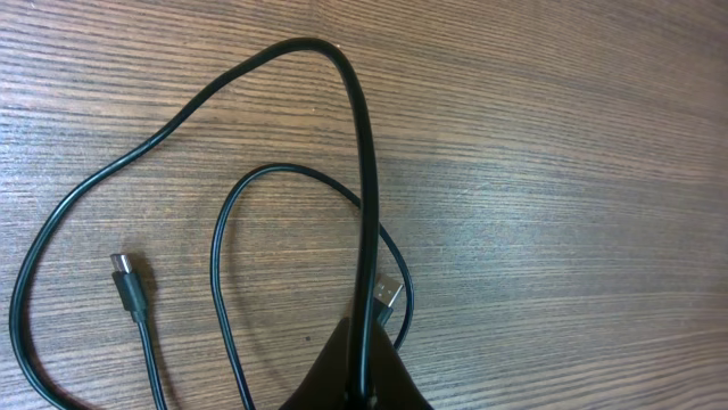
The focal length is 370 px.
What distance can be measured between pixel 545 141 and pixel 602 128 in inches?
2.07

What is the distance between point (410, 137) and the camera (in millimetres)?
189

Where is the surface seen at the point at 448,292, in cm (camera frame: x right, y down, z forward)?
(4.6, 4.7, 20.2)

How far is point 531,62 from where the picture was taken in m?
0.217

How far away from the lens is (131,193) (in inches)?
5.68

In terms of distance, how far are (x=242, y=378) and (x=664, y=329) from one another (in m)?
0.306

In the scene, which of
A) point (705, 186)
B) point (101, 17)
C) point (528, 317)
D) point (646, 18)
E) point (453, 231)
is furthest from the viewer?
point (705, 186)

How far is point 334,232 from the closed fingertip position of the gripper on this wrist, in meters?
0.085

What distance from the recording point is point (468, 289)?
0.207m

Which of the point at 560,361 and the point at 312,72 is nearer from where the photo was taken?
the point at 312,72

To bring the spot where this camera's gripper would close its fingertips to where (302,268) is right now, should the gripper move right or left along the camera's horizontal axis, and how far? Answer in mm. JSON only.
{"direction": "left", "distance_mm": 28}

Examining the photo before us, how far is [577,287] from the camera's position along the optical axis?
0.240 m

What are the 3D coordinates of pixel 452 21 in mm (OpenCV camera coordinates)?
(47, -99, 196)

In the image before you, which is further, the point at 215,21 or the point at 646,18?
the point at 646,18

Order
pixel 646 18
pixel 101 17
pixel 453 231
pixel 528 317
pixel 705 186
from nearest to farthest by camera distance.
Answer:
pixel 101 17 < pixel 453 231 < pixel 528 317 < pixel 646 18 < pixel 705 186

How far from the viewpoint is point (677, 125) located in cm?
27.3

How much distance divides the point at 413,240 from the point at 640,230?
0.612ft

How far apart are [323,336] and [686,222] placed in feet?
0.962

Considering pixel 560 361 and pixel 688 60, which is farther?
pixel 688 60

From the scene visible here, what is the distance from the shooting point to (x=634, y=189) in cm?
25.7

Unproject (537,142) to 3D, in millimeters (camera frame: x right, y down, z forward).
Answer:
(104, -38, 221)

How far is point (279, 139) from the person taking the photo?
16.5cm

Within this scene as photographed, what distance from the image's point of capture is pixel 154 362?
0.485ft

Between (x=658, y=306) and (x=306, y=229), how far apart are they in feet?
0.902

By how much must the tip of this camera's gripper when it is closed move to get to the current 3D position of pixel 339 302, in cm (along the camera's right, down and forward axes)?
(-1.1, 1.3, 8.3)

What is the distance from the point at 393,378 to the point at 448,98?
0.165 metres

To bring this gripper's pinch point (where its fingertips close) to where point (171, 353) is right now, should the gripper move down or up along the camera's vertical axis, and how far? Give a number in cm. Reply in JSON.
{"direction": "down", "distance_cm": 2.8}
